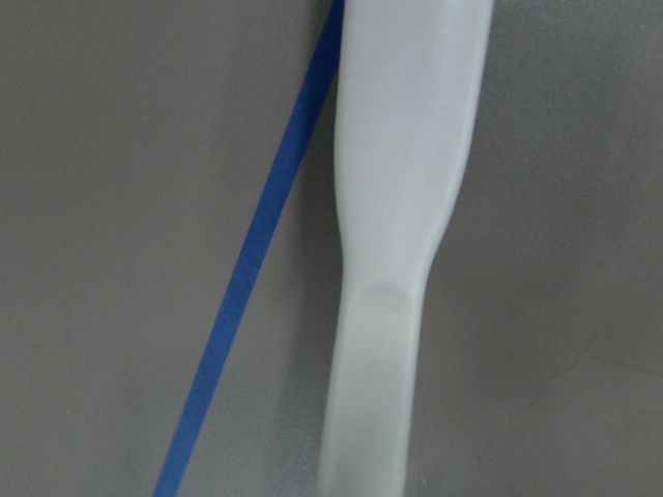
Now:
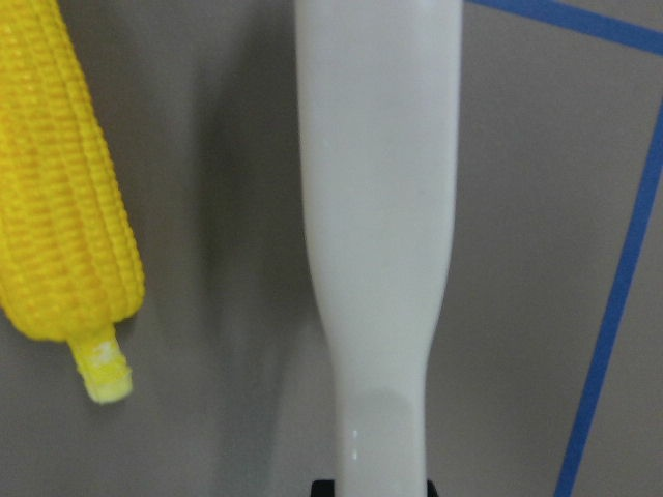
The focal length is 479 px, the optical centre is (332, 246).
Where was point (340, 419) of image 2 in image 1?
moved
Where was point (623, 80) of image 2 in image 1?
out of view
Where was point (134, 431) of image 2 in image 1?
out of view
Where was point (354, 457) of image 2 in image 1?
moved
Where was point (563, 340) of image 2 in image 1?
[233, 117]
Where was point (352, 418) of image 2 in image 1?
moved
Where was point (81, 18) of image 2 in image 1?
out of view
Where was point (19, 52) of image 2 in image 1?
out of view
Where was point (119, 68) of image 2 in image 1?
out of view
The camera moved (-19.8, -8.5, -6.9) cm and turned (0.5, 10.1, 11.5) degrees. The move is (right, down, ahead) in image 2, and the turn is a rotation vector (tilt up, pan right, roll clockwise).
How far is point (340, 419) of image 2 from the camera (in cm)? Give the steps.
Match in image 1: it moved, so can't triangulate
Estimated depth ≈ 12.4 cm
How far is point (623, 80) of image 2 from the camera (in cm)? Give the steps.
Match in image 1: out of view, so can't triangulate
Estimated depth ≈ 22.7 cm
